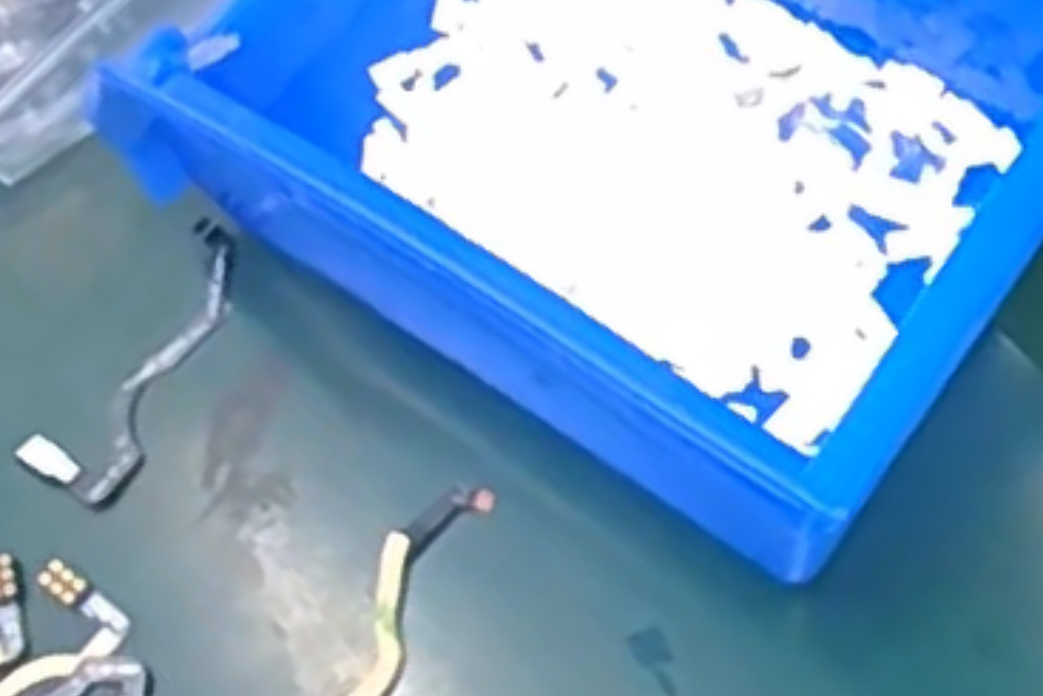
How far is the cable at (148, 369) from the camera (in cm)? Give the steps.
Edges: (232, 237), (40, 479)
Physical span: about 5.3 cm
Span in the image = sqrt((232 - 40)^2 + (479 - 237)^2) = 309 px
Focal length: about 1650 px
Distance = focal length * physical span / span in the image = 1650 * 5.3 / 309 = 28.3 cm
